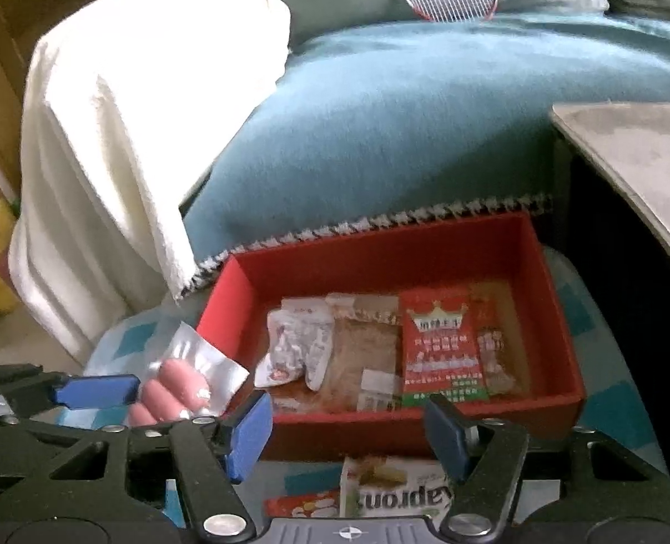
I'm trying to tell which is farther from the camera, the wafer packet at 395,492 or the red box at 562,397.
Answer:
The wafer packet, by depth.
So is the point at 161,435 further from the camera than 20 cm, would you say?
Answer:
No.
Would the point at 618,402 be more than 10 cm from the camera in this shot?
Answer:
Yes.
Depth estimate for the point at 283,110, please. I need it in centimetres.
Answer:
About 43 cm from the camera.
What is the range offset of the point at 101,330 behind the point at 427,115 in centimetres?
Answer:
It's 18 cm deeper.
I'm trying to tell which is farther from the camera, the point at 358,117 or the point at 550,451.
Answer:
The point at 358,117 is deeper.
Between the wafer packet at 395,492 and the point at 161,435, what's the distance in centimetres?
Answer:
About 20 cm.
